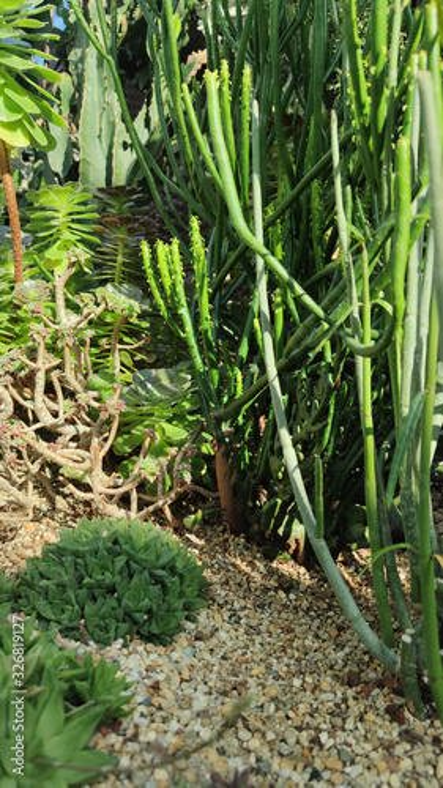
3D distance between the spot at (100, 609) and the clump of succulent at (112, 583)	3.5 cm.
the slender green stem at (290, 451) observed depth	111.9 cm.
deeper of the spot at (100, 609) and the spot at (298, 557)	The spot at (298, 557).
the clump of succulent at (112, 583) observed depth	116.7 cm.
camera-to-spot at (308, 604) distance	132.6 cm.
straight-line distance the slender green stem at (290, 451) to the spot at (298, 557)	34.9 cm.
the spot at (294, 646) camera depth	121.9 cm.
